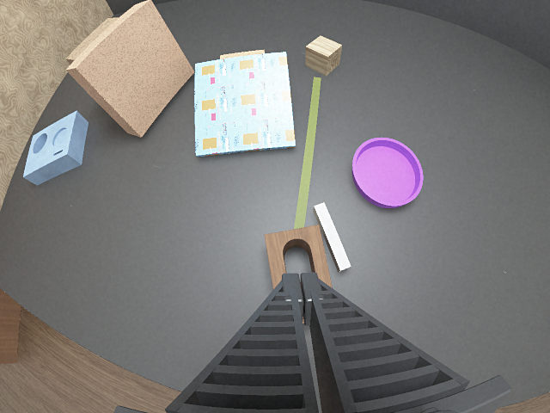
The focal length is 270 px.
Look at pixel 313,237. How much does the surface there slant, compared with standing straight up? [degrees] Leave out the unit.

90

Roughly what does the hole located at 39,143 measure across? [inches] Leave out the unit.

1.8

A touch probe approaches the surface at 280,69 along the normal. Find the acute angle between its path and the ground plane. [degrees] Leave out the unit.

69

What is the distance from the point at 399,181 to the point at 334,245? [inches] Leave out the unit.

5.1

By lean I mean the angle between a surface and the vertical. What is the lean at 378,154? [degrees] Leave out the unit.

90

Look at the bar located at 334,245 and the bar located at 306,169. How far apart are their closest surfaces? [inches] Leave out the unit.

0.3

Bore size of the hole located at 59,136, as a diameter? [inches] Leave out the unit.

1.6

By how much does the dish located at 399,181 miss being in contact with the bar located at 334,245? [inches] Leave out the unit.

2.0

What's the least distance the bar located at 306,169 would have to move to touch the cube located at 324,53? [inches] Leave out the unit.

0.5

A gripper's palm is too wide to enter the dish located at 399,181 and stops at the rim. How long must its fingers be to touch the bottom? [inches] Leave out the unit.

0.5

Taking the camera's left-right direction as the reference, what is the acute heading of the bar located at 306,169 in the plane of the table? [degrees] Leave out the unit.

81

